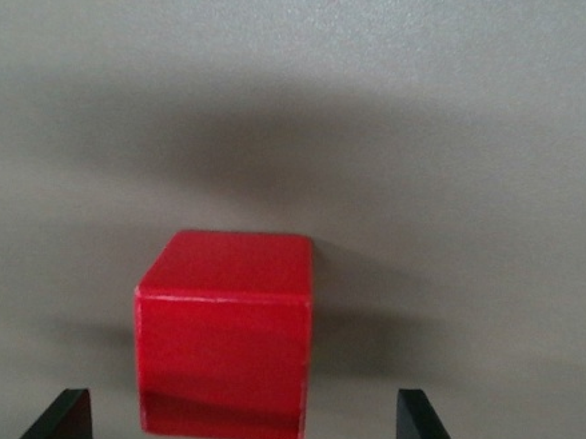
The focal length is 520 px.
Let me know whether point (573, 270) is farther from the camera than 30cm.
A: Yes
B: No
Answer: B: No
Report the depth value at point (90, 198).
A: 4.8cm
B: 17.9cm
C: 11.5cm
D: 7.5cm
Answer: B: 17.9cm
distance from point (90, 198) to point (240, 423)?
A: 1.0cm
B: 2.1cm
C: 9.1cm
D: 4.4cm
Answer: C: 9.1cm
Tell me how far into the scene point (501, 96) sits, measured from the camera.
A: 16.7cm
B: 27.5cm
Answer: A: 16.7cm
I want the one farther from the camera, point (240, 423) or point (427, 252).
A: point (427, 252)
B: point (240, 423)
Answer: A: point (427, 252)
